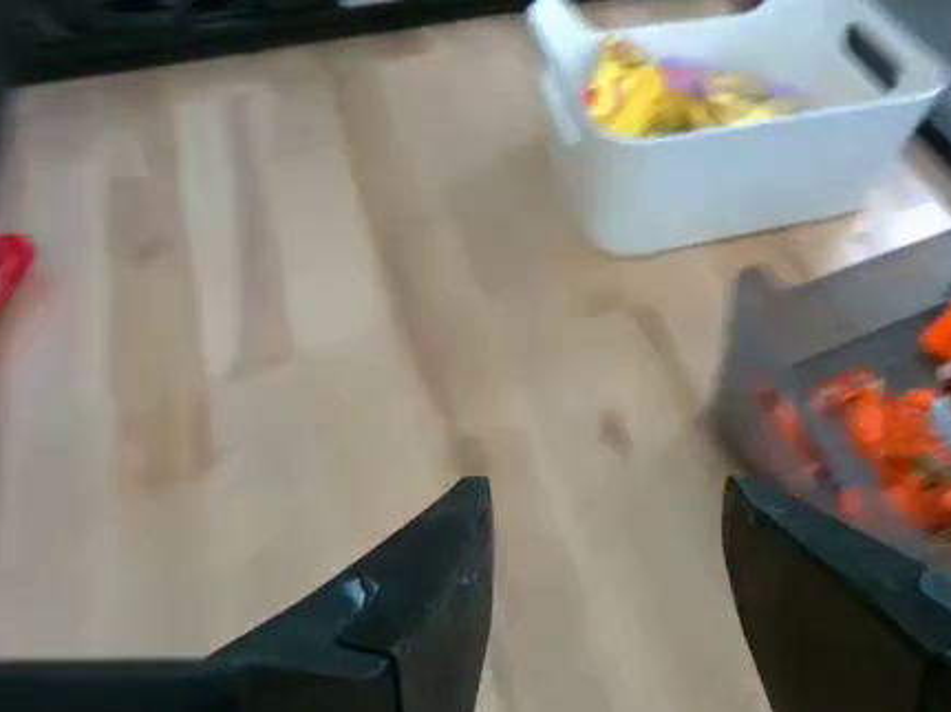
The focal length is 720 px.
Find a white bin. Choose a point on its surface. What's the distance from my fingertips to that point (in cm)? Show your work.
Where the fingertips would meet: pixel (628, 514), depth ~ 10.9 cm
White bin: pixel (718, 184), depth ~ 35.9 cm
Forward = object depth - fingertip depth = 35.9 - 10.9 = 25.0 cm
Right of the fingertips ~ 6.9 cm
Down from the fingertips ~ -12.2 cm
Total distance = sqrt(forward**2 + right**2 + down**2) = sqrt(25.0**2 + 6.9**2 + (-12.2)**2) = 28.7 cm
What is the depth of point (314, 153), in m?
0.43
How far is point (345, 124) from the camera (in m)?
0.45
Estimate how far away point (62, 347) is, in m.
0.34
